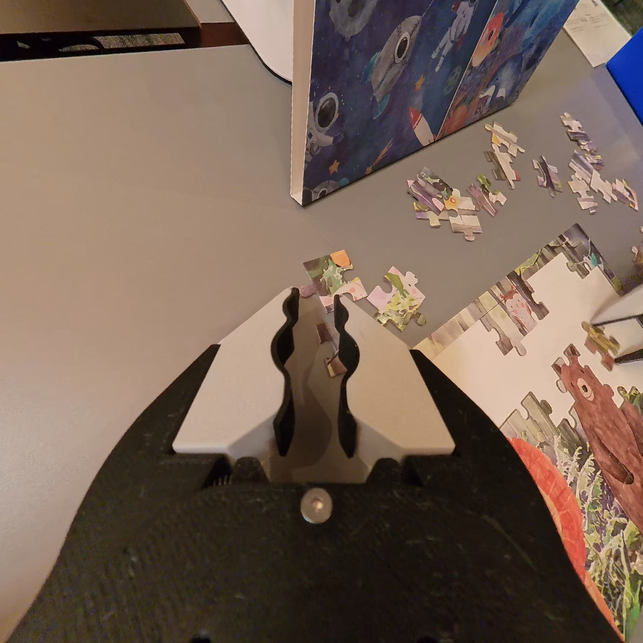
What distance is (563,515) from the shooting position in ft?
0.569

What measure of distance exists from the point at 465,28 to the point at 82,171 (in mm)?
233

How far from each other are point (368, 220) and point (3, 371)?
203 mm

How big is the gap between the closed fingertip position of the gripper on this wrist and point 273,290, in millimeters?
28

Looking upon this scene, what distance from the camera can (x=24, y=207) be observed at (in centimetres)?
12.8

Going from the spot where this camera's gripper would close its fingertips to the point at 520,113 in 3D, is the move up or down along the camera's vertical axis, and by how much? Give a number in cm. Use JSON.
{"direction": "up", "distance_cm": 21.3}

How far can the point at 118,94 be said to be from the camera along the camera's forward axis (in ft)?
0.516

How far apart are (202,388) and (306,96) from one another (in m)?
0.132

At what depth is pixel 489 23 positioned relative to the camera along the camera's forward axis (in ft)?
0.569

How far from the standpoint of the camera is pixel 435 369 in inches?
3.39

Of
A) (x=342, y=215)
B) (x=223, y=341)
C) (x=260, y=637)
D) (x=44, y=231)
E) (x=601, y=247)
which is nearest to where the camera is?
(x=260, y=637)

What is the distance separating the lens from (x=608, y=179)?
0.316 metres

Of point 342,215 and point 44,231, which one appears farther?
point 342,215

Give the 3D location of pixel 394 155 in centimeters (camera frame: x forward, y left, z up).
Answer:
(20.5, -5.5, 12.6)

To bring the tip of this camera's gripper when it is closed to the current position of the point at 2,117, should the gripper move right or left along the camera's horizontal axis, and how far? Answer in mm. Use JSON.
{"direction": "left", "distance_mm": 160}

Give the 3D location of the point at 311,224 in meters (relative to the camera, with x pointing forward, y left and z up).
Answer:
(0.175, 0.007, 0.063)

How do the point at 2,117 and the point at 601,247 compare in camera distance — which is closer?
the point at 2,117

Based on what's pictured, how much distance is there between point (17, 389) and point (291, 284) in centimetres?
12.7

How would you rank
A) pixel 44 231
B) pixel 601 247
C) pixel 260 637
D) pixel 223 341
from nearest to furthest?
pixel 260 637, pixel 223 341, pixel 44 231, pixel 601 247

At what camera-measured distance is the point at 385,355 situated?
92mm

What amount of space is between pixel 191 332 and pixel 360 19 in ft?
0.516

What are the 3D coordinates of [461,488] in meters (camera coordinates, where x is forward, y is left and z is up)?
(0.056, -0.029, -0.035)

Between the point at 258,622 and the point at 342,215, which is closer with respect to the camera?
the point at 258,622

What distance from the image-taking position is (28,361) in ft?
0.372

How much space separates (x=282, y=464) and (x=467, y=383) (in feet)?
0.422

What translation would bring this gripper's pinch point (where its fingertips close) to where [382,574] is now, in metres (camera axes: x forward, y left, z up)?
(-0.111, -0.010, -0.054)

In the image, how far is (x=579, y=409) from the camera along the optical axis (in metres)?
0.203
